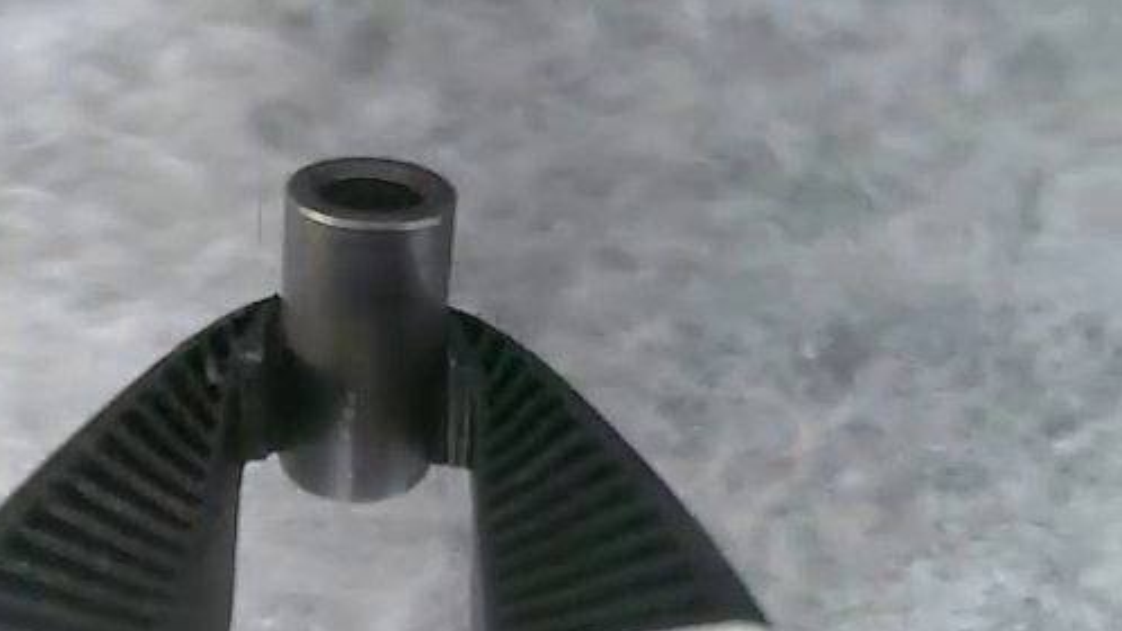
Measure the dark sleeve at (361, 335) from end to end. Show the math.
Real size: about 3.9 cm
Opposite edges: (352, 501), (372, 159)
Apparent size = sqrt((372 - 352)^2 + (501 - 159)^2) = 343 px
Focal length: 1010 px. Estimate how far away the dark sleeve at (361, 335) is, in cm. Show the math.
Depth = focal length * real size / apparent size = 1010 * 3.9 / 343 = 11.5 cm
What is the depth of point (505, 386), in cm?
11.1
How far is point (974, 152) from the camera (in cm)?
13.0
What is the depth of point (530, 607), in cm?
8.4
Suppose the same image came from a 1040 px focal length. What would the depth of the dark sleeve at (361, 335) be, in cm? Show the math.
Depth = focal length * real size / apparent size = 1040 * 3.9 / 343 = 11.8 cm
